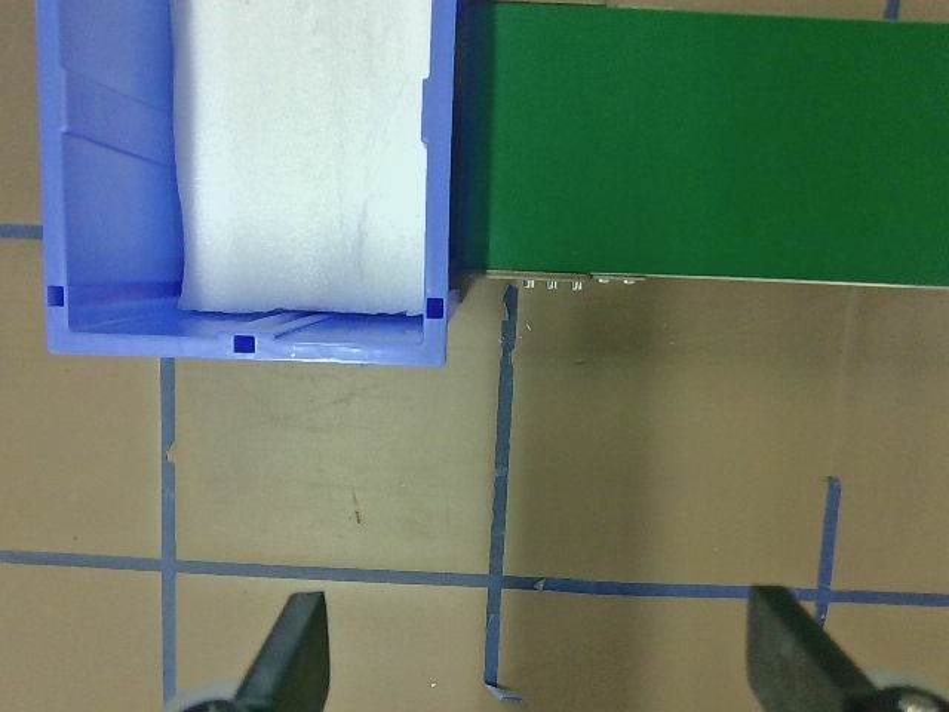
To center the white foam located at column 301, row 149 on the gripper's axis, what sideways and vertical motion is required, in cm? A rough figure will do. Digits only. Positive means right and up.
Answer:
-13, 16
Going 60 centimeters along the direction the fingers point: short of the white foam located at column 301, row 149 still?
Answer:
no
